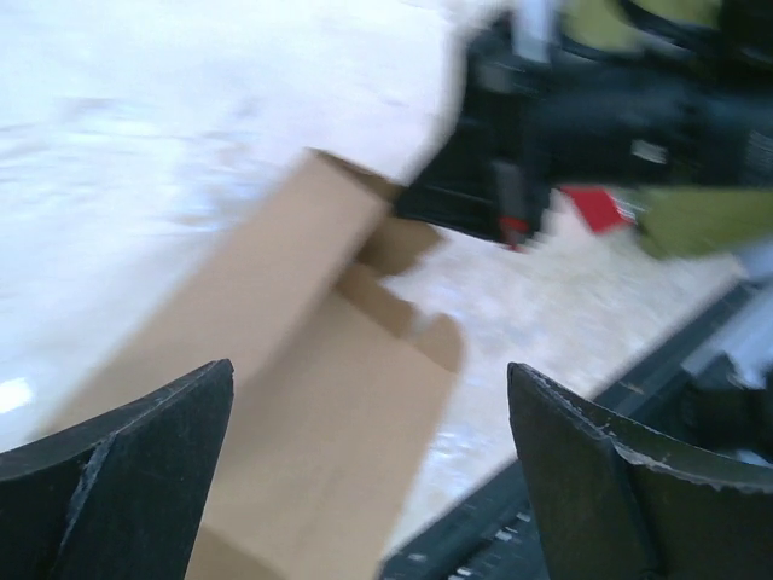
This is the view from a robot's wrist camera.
What is the forward (approach-axis) distance from the jaw tips to the cardboard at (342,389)? Reply in plain English.
Answer: The forward distance from the fingertips along the tool axis to the cardboard is 8.9 cm.
Left of the end effector or right of it, where's the cardboard? Reply in plain English.
Answer: To center on the cardboard, the arm must translate left.
